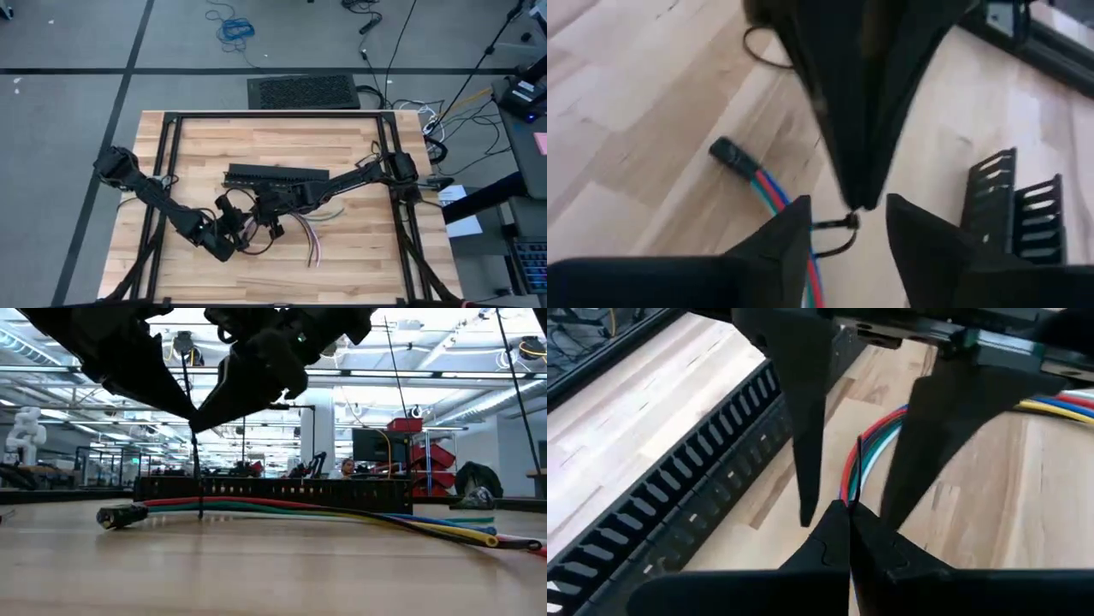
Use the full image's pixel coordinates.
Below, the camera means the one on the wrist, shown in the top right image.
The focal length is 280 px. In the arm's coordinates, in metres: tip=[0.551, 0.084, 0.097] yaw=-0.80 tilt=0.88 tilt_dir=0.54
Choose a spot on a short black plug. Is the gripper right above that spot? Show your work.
Short black plug: pixel (729, 154)
Going straight down, the gripper lands at: (849, 202)
Error right in the image ≈ -0.056 m
Error up in the image ≈ 0.059 m
Image right, in the arm's axes = (cos(yaw), sin(yaw)) = (cos(-0.80), sin(-0.80)) = (0.697, -0.717)
Image up, in the arm's axes = (-sin(yaw), cos(yaw)) = (0.717, 0.697)
Move = error right · image right + error up · image up = -0.056 · (0.697, -0.717) + 0.059 · (0.717, 0.697) = (0.003, 0.081) m
New position = tip + move = (0.551, 0.084) + (0.003, 0.081) = (0.554, 0.165) m
Length of the move = √(0.003² + 0.081²) = 0.081 m
Lined up (within 0.02 m)? 0.081 ≥ 0.02, so no
